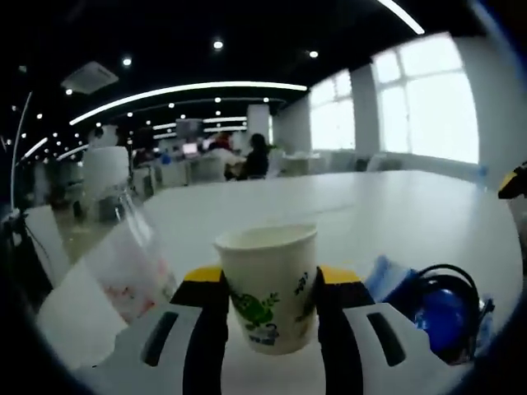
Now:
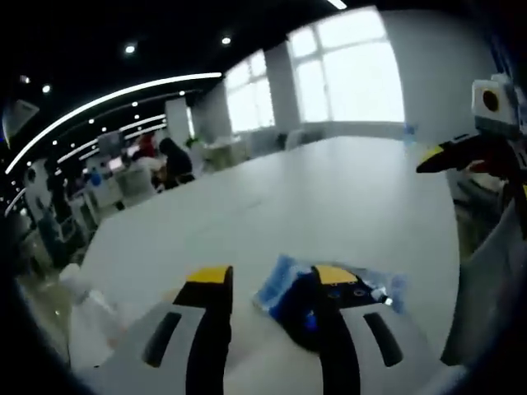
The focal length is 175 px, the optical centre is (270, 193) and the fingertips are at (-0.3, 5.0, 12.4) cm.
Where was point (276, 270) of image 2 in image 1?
[377, 268]
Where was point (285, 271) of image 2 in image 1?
[384, 272]
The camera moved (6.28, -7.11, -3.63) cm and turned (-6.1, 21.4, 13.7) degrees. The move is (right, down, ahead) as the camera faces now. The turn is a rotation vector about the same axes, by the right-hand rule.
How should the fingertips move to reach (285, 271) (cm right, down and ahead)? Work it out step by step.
In image 1: (384, 272)
Lens distortion: noticeable, but triangulation still works here
Without the rotation = (384, 272) rotated by (6.1, -21.4, -13.7) degrees = (315, 224)
Parallax in y = 224 - 271 = -47 px
Pixels from centre = 224 - 193 = 31 px
Depth = (focal length * move down - pixels from centre * move ahead) / parallax = (175 * (-7.11) - 31 * (-3.63)) / (-47) = (-1244.25 - (-112.53)) / (-47) = -1131.72 / (-47) = 24.1 cm
Right of the camera ≈ 2.2 cm
Down from the camera ≈ 11.6 cm
From the fingertips = (right, down, depth) - fingertips = (2.2, 11.6, 24.1) - (-0.3, 5.0, 12.4) = (2.5, 6.6, 11.7) cm
Would closing now pinch that exact spot? no
